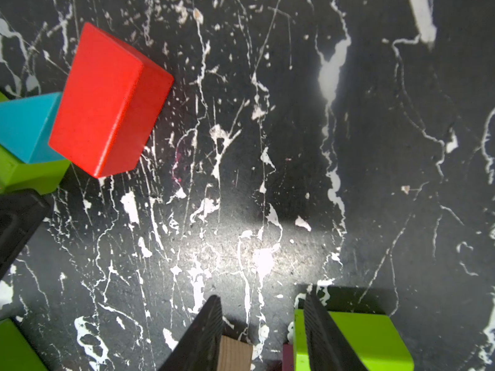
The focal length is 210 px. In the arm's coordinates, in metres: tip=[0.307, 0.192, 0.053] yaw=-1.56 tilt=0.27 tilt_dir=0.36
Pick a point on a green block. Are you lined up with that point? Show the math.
Green block: pixel (369, 331)
Spot straight below the gripper: (279, 257)
Error right in the image ≈ 0.055 m
Error up in the image ≈ -0.035 m
Image right, in the arm's axes = (cos(yaw), sin(yaw)) = (cos(-1.56), sin(-1.56)) = (0.011, -1.000)
Image up, in the arm's axes = (-sin(yaw), cos(yaw)) = (1.000, 0.011)
Move = error right × image right + error up × image up = 0.055 × (0.011, -1.000) + (-0.035) × (1.000, 0.011) = (-0.034, -0.055) m
New position = tip + move = (0.307, 0.192) + (-0.034, -0.055) = (0.273, 0.137) m
Length of the move = √((-0.034)² + (-0.055)²) = 0.065 m
Lined up (within 0.02 m)? 0.065 ≥ 0.02, so no
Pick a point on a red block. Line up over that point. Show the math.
Red block: pixel (117, 87)
Spot straight below the gripper: (279, 257)
Error right in the image ≈ -0.072 m
Error up in the image ≈ 0.089 m
Image right, in the arm's axes = (cos(yaw), sin(yaw)) = (cos(-1.56), sin(-1.56)) = (0.011, -1.000)
Image up, in the arm's axes = (-sin(yaw), cos(yaw)) = (1.000, 0.011)
Move = error right × image right + error up × image up = -0.072 × (0.011, -1.000) + 0.089 × (1.000, 0.011) = (0.088, 0.073) m
New position = tip + move = (0.307, 0.192) + (0.088, 0.073) = (0.395, 0.265) m
Length of the move = √(0.088² + 0.073²) = 0.114 m
Lined up to begin with (within 0.02 m)? 0.114 ≥ 0.02, so no
